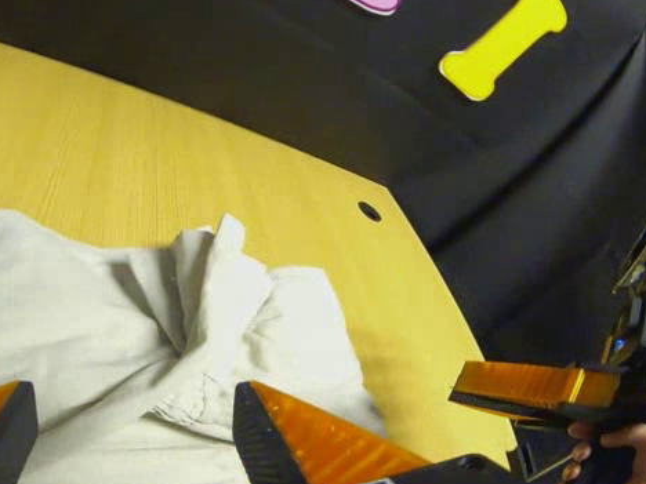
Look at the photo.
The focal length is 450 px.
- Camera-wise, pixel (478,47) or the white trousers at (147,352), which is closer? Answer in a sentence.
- Comparing how far pixel (478,47) and the white trousers at (147,352) are from the camera, the nearer is the white trousers at (147,352).
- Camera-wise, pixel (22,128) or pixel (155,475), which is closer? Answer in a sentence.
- Comparing how far pixel (22,128) and pixel (155,475) are from the camera, the nearer is pixel (155,475).
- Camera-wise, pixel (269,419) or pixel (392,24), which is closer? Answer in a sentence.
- Comparing how far pixel (269,419) and pixel (392,24) are from the camera, the nearer is pixel (269,419).
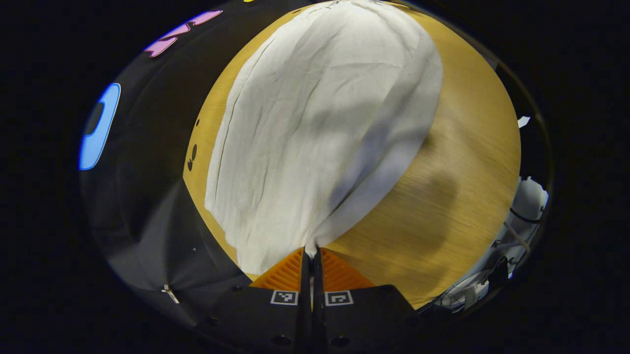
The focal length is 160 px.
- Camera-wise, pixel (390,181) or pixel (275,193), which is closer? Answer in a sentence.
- Comparing how far pixel (390,181) and pixel (275,193) are from the camera, the nearer is pixel (390,181).
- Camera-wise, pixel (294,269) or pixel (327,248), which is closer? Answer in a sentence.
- Comparing how far pixel (294,269) and pixel (327,248) are from the camera, the nearer is pixel (294,269).
